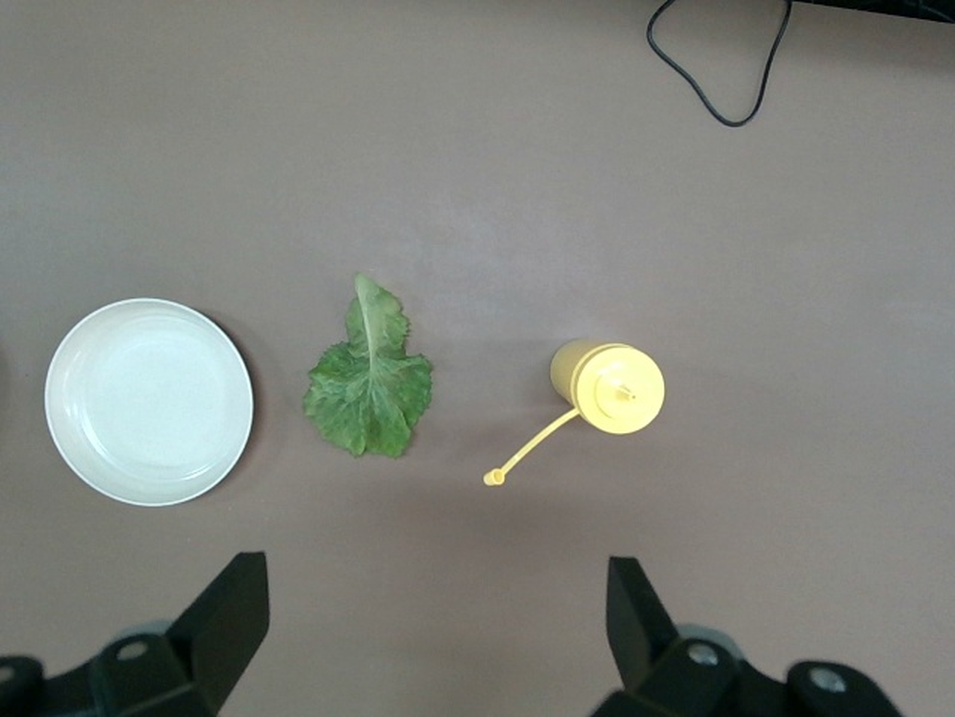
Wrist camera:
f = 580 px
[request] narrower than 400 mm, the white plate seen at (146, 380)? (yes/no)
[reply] yes
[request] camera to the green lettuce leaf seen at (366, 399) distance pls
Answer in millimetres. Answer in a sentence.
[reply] I'd estimate 550 mm.
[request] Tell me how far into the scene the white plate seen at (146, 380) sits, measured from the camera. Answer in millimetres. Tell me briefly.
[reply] Roughly 559 mm from the viewpoint.
